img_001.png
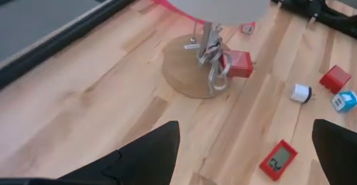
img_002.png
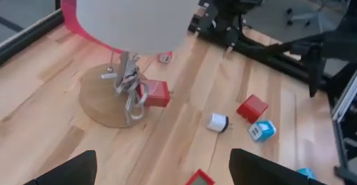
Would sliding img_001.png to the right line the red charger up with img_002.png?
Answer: No
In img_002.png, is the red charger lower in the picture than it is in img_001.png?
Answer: Yes
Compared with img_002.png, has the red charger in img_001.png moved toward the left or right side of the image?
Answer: Right
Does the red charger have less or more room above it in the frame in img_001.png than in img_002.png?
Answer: Less
